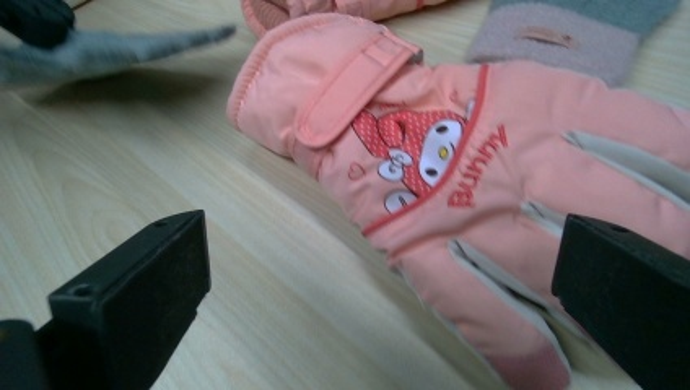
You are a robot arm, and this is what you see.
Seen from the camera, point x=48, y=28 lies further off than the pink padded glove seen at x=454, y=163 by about 0.05 metres.
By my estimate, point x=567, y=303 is 0.08 metres from the camera.
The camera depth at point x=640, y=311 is 0.07 metres.
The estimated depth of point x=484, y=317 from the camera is 0.12 metres.
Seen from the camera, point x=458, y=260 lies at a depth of 0.13 metres.
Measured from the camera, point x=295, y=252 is 0.16 metres away.
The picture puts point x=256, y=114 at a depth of 0.17 metres.
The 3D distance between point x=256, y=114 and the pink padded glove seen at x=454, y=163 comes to 0.09 metres.
